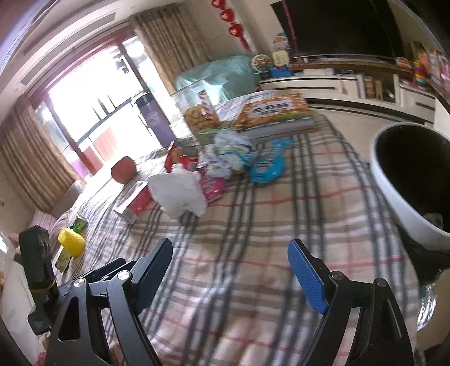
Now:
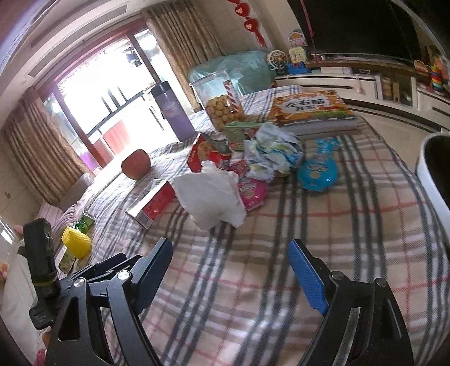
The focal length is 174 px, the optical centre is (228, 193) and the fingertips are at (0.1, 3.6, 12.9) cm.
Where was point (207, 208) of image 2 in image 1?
[174, 201]
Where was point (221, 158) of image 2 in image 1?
[189, 161]
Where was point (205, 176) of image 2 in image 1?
[172, 176]
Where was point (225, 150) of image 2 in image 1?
[195, 154]
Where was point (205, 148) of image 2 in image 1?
[177, 153]
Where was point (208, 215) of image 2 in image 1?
[176, 206]
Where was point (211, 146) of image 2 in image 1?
[182, 152]
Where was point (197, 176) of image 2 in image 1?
[166, 175]
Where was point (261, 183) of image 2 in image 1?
[220, 180]
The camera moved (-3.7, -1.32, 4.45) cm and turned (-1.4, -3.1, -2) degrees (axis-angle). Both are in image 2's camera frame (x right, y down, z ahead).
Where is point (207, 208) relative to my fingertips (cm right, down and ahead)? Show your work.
Same point in image 1: (174, 201)
Lens distortion: too large to triangulate
Depth ≈ 17.4 cm
Right of the camera = (x − centre x) × depth ÷ focal length = (207 − 228) × 17.4 ÷ 174 = -2.1 cm
Down from the camera = (y − centre y) × depth ÷ focal length = (208 − 193) × 17.4 ÷ 174 = 1.5 cm
From the fingertips = (right, down, depth) − fingertips = (-2.1, 1.5, 17.4) − (0.1, 3.6, 12.9) = (-2.2, -2.1, 4.5) cm
Is that point where the fingertips would close? no
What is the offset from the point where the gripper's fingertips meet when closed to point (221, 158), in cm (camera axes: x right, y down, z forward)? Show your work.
Same point in image 1: (189, 161)
Lens distortion: small
Corrected for the turn = (189, 161) rotated by (1.4, 3.1, 2) degrees = (200, 156)
Disparity in x = 200 − 221 = -21 px
Pixels from centre = 200 − 228 = -28 px
Depth = (focal length × move right − pixels from centre × move ahead) ÷ disparity = (174 × (-3.7) − (-28) × 4.45) ÷ (-21) = (-643.8 − (-124.6)) ÷ (-21) = -519.2 ÷ (-21) = 24.7 cm
Right of the camera = (x − centre x) × depth ÷ focal length = (221 − 228) × 24.7 ÷ 174 = -1.0 cm
Down from the camera = (y − centre y) × depth ÷ focal length = (158 − 193) × 24.7 ÷ 174 = -5.0 cm
From the fingertips = (right, down, depth) − fingertips = (-1.0, -5.0, 24.7) − (0.1, 3.6, 12.9) = (-1.1, -8.6, 11.8) cm
Is that point where the fingertips would close? no
